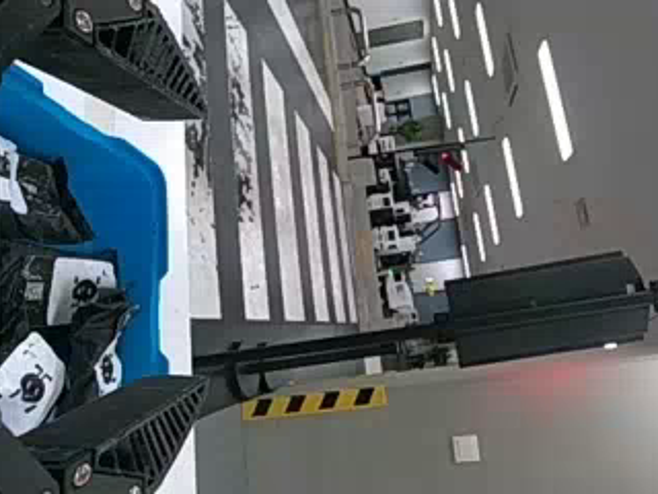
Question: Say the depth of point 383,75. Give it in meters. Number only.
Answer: 7.858

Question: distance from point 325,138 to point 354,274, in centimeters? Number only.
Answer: 213.3

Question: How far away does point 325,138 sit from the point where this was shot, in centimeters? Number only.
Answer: 639.3

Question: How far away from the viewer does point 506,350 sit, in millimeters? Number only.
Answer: 1659

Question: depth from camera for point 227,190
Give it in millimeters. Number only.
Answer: 2780

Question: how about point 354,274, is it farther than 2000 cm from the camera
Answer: No.

